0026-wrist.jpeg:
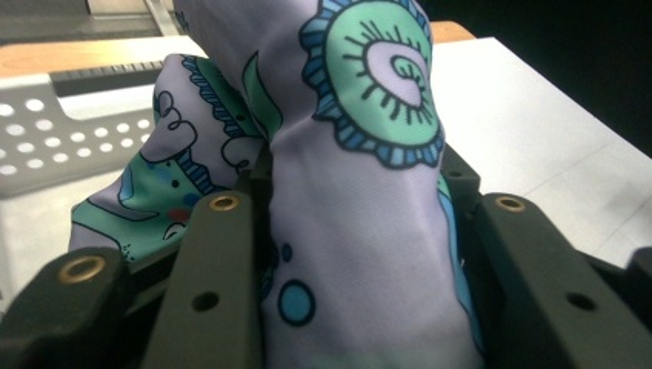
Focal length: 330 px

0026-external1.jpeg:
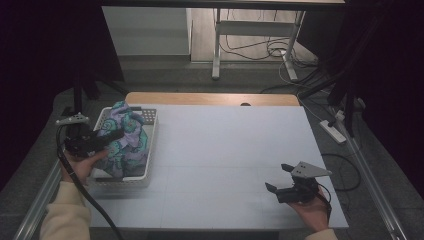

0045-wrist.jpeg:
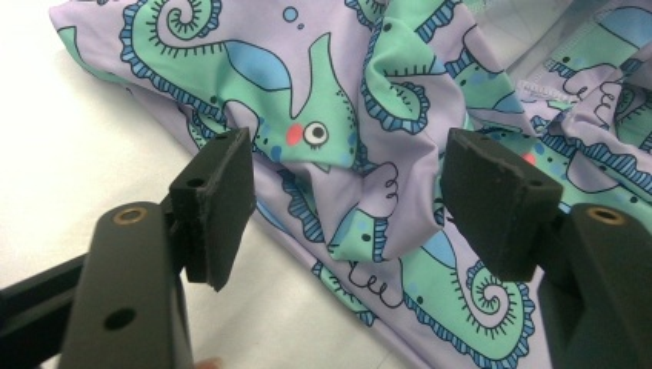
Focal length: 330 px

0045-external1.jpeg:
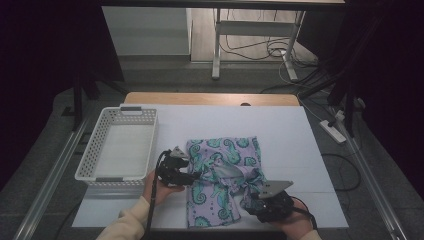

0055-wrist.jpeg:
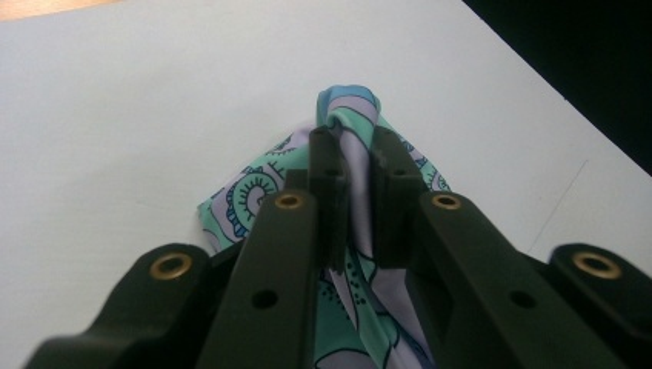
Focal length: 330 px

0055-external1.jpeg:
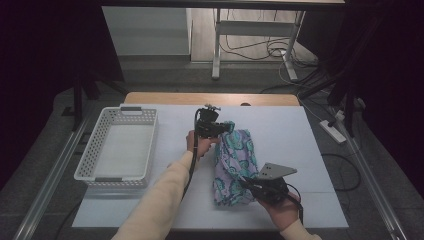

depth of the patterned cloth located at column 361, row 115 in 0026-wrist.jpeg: 0.07 m
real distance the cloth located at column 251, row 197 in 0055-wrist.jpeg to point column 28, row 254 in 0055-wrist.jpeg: 0.09 m
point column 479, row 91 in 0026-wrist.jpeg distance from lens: 0.53 m
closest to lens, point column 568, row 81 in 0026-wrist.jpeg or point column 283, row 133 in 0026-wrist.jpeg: Point column 283, row 133 in 0026-wrist.jpeg
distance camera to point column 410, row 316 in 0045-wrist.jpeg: 0.13 m
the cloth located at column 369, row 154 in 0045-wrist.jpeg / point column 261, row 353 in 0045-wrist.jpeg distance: 0.08 m
